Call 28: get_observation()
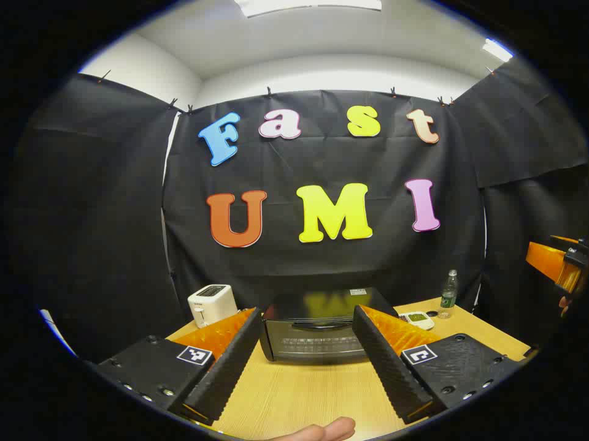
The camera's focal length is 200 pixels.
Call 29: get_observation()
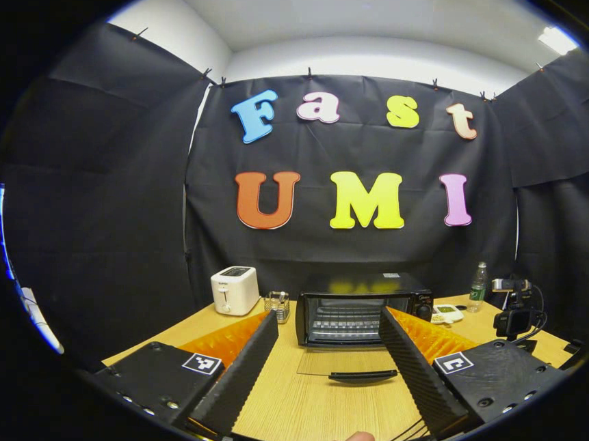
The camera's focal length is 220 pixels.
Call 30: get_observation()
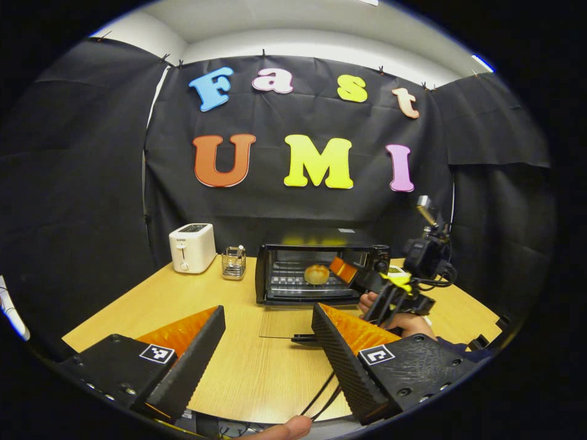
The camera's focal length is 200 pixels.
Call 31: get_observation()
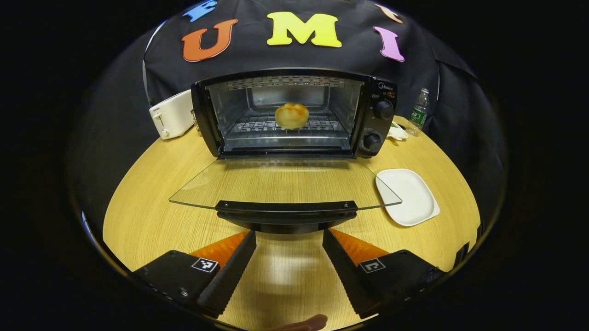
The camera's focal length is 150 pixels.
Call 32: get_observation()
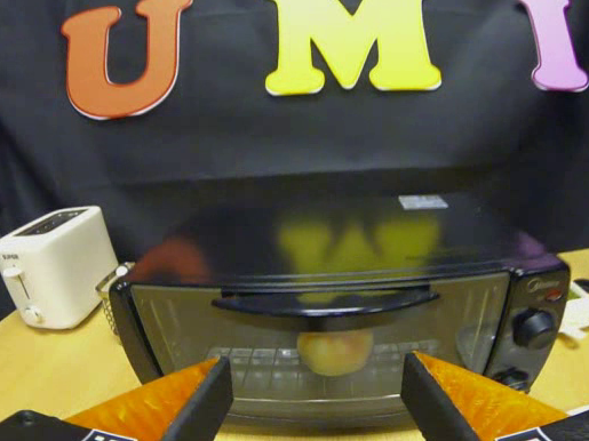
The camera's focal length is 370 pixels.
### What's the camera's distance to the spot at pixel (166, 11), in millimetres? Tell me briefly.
Around 544 millimeters.

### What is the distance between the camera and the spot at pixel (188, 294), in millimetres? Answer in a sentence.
The depth is 210 millimeters.

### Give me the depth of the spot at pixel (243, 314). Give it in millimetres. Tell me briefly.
Approximately 197 millimeters.

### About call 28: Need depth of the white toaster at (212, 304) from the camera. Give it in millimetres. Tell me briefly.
Depth: 539 millimeters.

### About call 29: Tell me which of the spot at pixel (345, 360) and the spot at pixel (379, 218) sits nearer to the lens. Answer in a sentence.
Pretty sure it's the spot at pixel (345, 360).

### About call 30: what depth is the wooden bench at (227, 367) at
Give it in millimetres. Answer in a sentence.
I'd say 220 millimeters.

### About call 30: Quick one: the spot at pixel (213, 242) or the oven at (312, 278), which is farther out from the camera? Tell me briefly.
The spot at pixel (213, 242), by depth.

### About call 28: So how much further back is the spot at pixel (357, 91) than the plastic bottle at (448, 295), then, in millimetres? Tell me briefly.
427 millimeters more distance.

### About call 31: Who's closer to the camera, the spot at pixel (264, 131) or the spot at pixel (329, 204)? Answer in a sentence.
That's the spot at pixel (329, 204).

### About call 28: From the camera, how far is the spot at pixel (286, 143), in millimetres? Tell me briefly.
858 millimeters.

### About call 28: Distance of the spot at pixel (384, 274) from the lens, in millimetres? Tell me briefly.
Roughly 761 millimeters from the viewpoint.

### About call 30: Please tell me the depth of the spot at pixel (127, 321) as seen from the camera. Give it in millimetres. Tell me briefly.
252 millimeters.

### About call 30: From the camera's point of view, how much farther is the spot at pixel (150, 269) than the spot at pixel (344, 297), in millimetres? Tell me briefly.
Approximately 328 millimeters.

